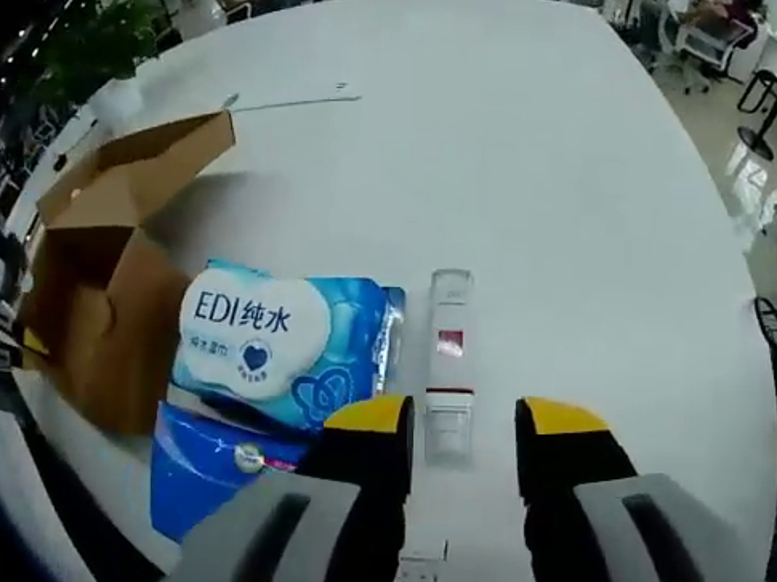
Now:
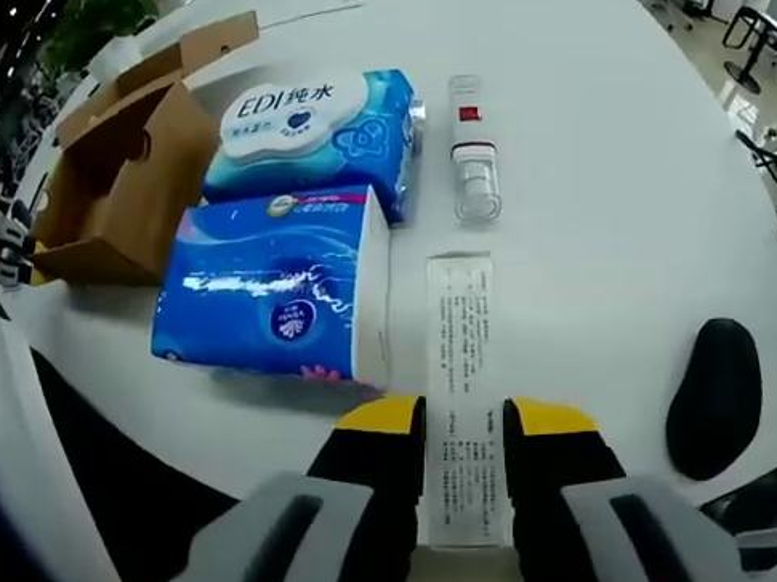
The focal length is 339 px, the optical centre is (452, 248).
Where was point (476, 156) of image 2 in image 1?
[450, 406]
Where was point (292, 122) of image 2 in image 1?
[248, 359]
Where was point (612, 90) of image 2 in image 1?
[629, 262]
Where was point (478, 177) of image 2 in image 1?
[449, 430]
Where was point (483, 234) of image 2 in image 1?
[451, 472]
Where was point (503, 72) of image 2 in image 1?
[505, 239]
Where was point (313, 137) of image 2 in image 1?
[270, 391]
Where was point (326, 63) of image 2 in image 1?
[311, 191]
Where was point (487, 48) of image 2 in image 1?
[491, 194]
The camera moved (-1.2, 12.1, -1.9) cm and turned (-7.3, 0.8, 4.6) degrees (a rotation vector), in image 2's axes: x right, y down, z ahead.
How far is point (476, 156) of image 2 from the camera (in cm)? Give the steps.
Match in image 1: (450, 406)
Lens distortion: too large to triangulate
Depth by eye: about 20.0 cm
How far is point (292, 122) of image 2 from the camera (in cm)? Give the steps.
Match in image 1: (248, 359)
Lens distortion: too large to triangulate
Depth by eye: about 17.3 cm
